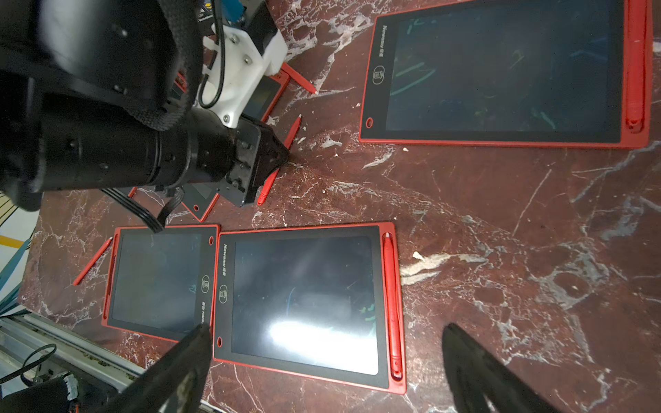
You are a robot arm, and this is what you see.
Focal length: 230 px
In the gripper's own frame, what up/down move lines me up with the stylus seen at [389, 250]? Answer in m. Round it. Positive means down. 0.05
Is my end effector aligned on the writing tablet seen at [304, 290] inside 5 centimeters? Nope
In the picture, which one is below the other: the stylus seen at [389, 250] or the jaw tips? The jaw tips
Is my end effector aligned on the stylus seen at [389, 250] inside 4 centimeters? Nope
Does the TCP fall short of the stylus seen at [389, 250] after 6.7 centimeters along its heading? Yep
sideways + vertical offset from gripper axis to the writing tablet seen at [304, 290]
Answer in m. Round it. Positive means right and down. (-0.02, 0.10)
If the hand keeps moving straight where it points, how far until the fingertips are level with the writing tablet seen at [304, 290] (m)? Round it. 0.12
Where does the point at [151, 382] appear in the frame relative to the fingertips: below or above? Below
